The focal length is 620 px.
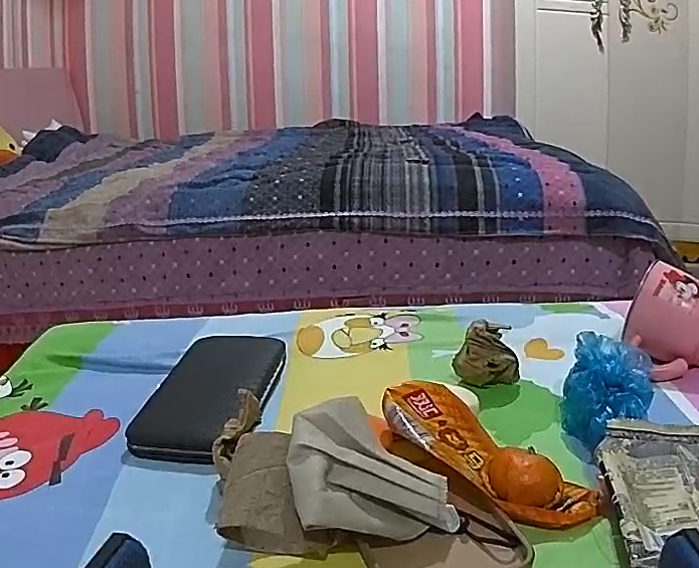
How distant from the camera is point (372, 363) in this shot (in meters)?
0.488

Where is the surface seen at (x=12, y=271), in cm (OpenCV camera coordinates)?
(-77.2, -4.9, 128.0)

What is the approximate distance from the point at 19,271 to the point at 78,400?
990 millimetres

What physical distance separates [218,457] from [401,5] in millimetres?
3023

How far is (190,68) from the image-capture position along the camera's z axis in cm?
307.7

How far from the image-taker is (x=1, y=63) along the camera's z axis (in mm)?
2547

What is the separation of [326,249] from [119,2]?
2584mm

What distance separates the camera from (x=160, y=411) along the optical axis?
0.404 meters

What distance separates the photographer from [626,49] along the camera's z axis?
2335 millimetres

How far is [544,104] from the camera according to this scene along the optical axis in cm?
243.1

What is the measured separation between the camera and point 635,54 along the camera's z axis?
2.337 metres

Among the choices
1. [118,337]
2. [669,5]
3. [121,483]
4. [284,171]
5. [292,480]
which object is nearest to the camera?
[292,480]

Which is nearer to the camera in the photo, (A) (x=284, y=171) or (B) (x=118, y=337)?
(B) (x=118, y=337)

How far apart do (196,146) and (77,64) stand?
1379mm

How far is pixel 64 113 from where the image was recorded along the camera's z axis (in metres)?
2.951

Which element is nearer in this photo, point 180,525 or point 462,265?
point 180,525

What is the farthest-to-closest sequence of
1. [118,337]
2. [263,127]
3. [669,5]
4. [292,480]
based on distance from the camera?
[263,127], [669,5], [118,337], [292,480]

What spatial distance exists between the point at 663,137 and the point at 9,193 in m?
2.506

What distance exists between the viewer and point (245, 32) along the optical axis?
300.9cm

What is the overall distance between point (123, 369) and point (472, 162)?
0.976 meters

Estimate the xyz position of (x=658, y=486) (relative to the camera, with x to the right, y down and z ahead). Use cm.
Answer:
(16.6, 10.5, 29.2)

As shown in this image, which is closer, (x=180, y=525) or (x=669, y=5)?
(x=180, y=525)

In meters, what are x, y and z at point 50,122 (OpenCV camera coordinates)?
(-1.496, -0.845, 2.801)
